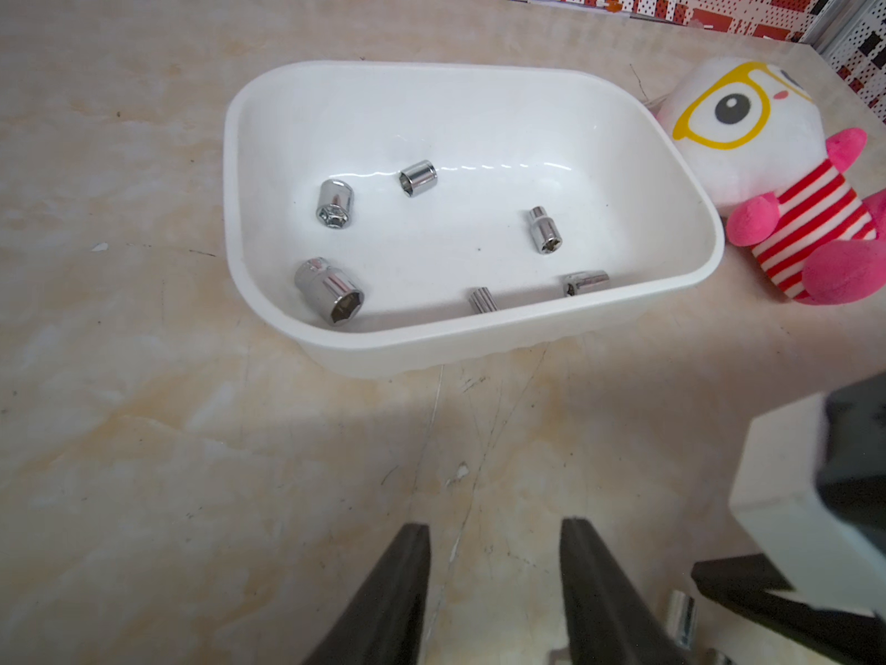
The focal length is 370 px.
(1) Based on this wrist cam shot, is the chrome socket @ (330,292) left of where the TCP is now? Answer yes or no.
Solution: yes
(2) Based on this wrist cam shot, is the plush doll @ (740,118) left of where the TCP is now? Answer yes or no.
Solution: no
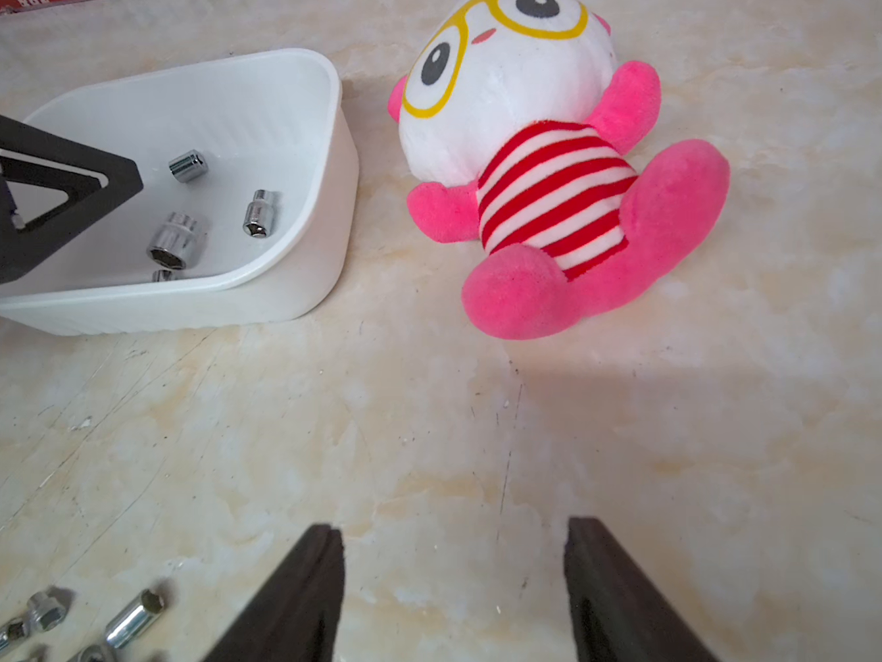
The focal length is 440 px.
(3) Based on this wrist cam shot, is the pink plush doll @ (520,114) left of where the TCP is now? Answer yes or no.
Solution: no
